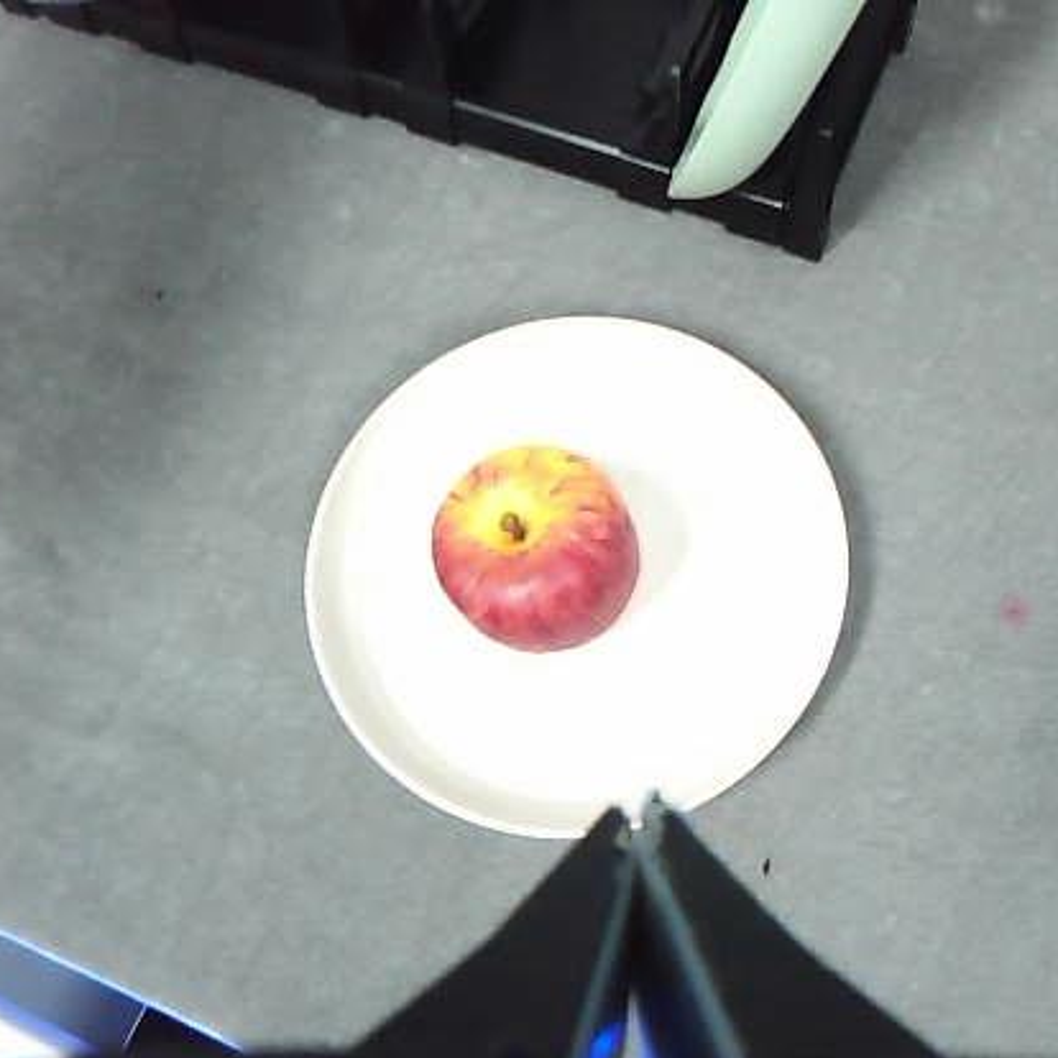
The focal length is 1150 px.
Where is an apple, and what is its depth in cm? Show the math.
Position in the image: (537, 555)
Edge pixels: (465, 474), (612, 621)
Size in pixels = √((612 - 465)² + (621 - 474)²) = 208 px
Actual size ≈ 7.2 cm
Depth = focal length × actual size / size in pixels = 1150 × 7.2 / 208 = 39.8 cm
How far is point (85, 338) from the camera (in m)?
0.494
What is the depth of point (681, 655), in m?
0.441
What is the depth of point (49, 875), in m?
0.435
